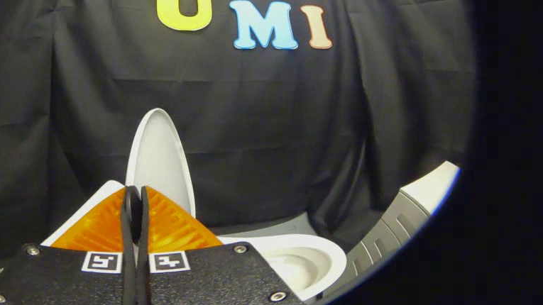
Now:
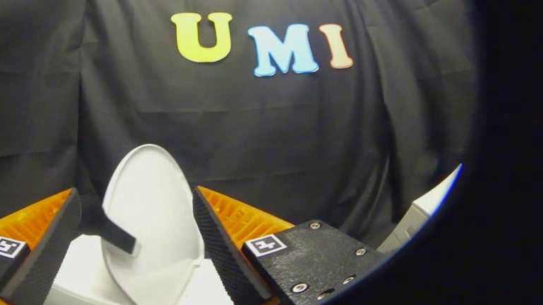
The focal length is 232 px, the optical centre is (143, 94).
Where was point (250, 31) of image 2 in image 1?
[232, 4]
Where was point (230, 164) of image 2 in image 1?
[206, 137]
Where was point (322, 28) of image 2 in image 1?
[304, 9]
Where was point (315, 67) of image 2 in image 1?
[294, 44]
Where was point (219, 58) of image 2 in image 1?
[199, 27]
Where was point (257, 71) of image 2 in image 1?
[237, 43]
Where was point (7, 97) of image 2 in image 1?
out of view
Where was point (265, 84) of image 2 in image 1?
[244, 57]
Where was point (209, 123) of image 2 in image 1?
[186, 94]
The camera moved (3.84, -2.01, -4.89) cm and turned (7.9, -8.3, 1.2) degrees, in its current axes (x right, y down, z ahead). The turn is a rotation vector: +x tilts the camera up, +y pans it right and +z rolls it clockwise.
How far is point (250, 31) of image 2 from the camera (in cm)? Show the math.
Match in image 1: (232, 4)
Lens distortion: too large to triangulate
Estimated depth ≈ 106.5 cm
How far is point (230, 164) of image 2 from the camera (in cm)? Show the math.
Match in image 1: (206, 137)
Lens distortion: too large to triangulate
Estimated depth ≈ 97.8 cm
